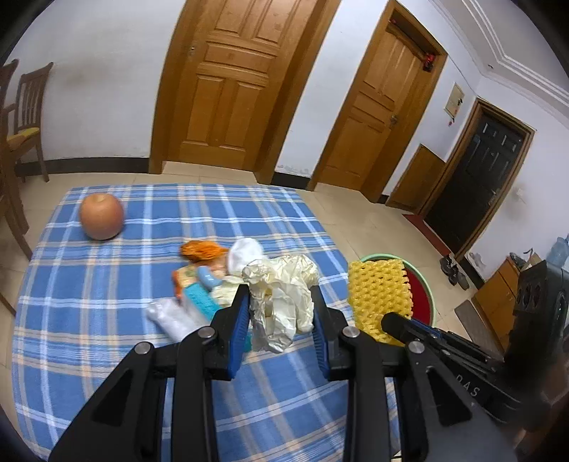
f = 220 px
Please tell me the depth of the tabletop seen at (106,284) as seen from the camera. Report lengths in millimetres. 206 mm
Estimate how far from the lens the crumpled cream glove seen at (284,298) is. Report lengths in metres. 0.095 m
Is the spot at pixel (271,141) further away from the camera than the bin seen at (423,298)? Yes
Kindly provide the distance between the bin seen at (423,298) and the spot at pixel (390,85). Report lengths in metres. 2.154 m
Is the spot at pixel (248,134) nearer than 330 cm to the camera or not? Yes
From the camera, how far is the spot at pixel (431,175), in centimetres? 231.7 cm
